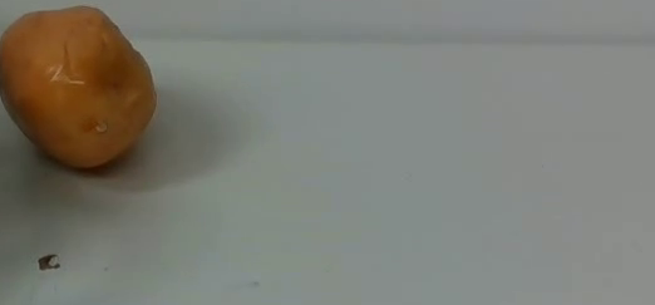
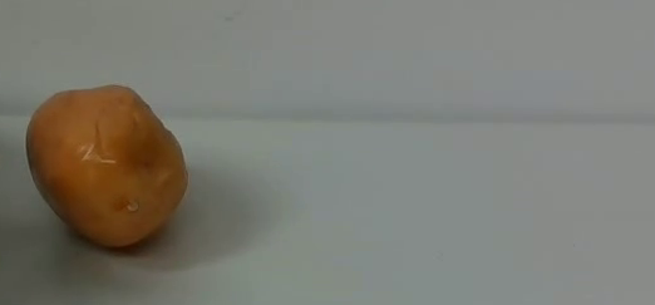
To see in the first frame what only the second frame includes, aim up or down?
up
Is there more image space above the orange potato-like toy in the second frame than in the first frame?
yes
